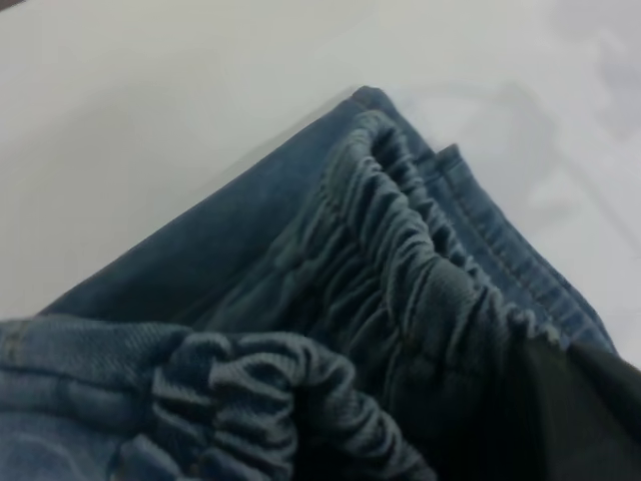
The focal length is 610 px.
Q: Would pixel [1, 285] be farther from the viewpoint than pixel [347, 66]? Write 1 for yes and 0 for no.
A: 0
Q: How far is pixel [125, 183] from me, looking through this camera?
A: 32.3cm
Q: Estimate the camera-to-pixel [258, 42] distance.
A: 35.7cm
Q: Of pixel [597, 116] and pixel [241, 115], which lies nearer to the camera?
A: pixel [241, 115]
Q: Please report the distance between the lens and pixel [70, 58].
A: 33.5cm
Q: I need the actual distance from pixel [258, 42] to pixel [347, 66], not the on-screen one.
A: 5.3cm
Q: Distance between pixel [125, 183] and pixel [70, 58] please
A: 7.7cm
